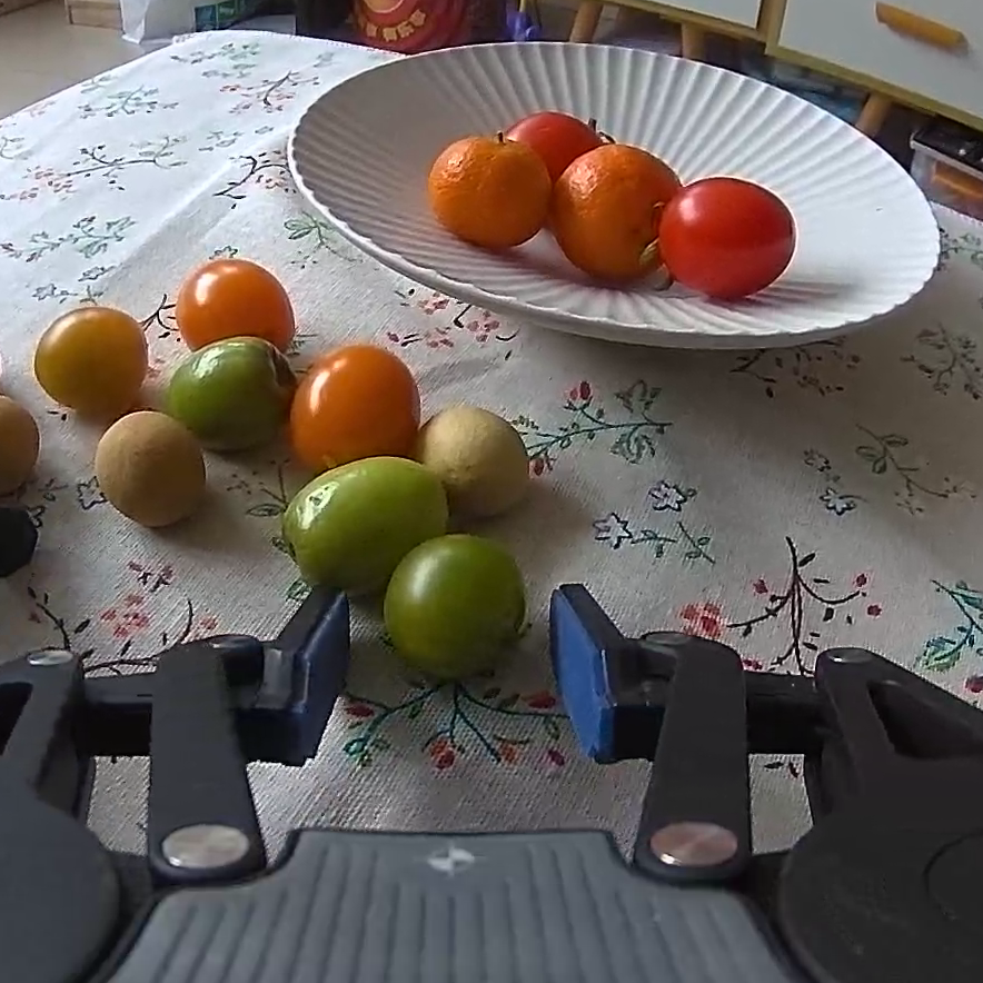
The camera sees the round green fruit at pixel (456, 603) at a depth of 146 millimeters.
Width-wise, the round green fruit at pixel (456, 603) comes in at 27 millimeters.
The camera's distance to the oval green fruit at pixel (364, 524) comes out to 159 millimeters.
